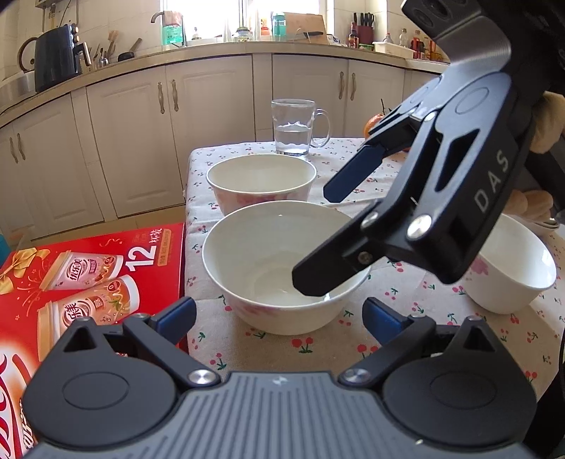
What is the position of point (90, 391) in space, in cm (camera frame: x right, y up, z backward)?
(-4.4, -3.6, -4.1)

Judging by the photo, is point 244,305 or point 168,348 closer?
point 168,348

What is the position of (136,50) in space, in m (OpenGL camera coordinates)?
(-0.817, 1.069, -1.050)

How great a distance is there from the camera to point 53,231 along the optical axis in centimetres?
103.7

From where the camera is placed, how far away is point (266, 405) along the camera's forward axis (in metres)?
0.047

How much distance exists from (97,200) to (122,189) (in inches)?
6.14

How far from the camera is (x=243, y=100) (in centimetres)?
102.6

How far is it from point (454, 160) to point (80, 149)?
1.314 m

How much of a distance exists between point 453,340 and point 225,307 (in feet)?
0.507

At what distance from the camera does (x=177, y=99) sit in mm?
937

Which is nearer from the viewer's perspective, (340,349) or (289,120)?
(340,349)

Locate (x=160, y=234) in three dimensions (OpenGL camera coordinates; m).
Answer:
(-0.148, 0.003, -0.303)

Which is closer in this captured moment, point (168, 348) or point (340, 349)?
point (168, 348)

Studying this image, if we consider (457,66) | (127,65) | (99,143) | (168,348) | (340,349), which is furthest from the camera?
(99,143)

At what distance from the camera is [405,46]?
116.8cm

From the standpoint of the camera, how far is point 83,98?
768 mm

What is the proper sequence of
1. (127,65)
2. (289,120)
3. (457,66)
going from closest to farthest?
(457,66) < (289,120) < (127,65)

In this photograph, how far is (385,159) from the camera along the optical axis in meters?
0.457

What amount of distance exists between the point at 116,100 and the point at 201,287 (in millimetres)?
1085

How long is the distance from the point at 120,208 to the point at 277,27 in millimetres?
1194

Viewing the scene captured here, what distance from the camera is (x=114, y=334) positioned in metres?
0.079

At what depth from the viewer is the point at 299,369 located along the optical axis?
0.146 meters

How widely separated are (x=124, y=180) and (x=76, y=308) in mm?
1052
